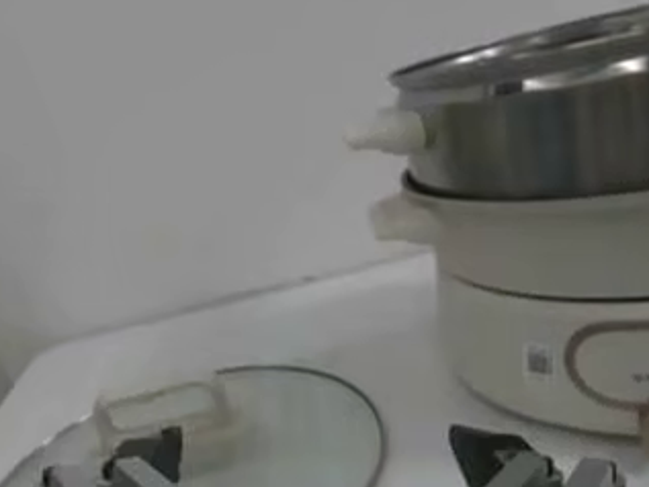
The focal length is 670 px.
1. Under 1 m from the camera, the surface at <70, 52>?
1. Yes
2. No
1. Yes
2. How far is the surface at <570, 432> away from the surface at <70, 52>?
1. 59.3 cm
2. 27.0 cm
1. 59.3 cm
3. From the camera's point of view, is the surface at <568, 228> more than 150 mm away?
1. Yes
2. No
1. Yes
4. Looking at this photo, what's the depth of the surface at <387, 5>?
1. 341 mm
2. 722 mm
2. 722 mm
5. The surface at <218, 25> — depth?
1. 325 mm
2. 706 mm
2. 706 mm
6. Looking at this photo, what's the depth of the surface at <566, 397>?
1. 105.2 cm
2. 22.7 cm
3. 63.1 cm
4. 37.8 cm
4. 37.8 cm
